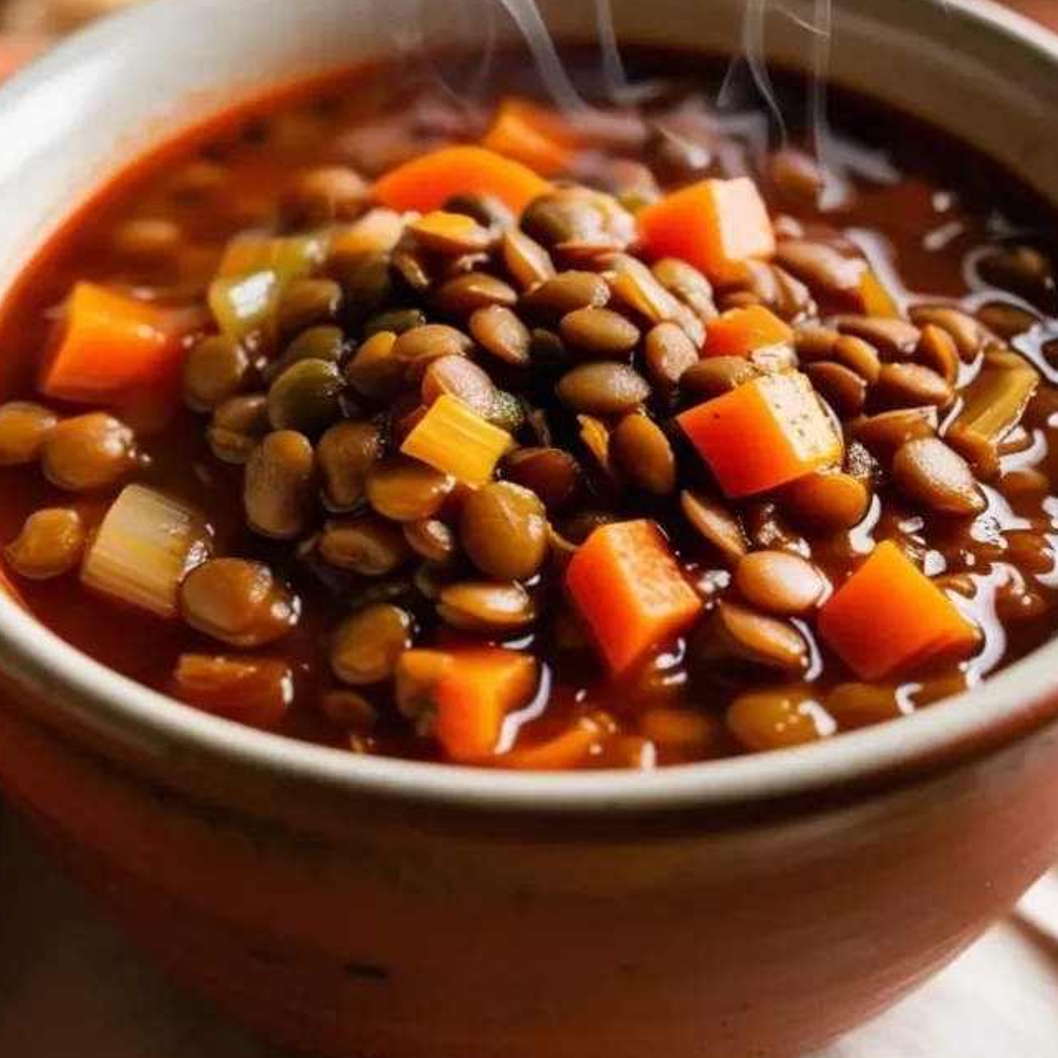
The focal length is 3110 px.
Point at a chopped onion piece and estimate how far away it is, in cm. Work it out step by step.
Location: (146, 550)
Edge pixels: (115, 596), (179, 504)
Apparent size = √((179 − 115)² + (596 − 504)²) = 112 px
Actual size ≈ 1.1 cm
Depth = focal length × actual size / apparent size = 3110 × 1.1 / 112 = 30.5 cm
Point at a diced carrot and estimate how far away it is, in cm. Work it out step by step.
Location: (459, 177)
Edge pixels: (376, 182), (543, 179)
Apparent size = √((543 − 376)² + (182 − 179)²) = 167 px
Actual size ≈ 1.9 cm
Depth = focal length × actual size / apparent size = 3110 × 1.9 / 167 = 35.4 cm
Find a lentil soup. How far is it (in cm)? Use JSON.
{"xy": [560, 418], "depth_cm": 30.7}
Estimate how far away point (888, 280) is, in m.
0.342
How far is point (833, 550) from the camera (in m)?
0.300
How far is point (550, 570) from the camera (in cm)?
29.5
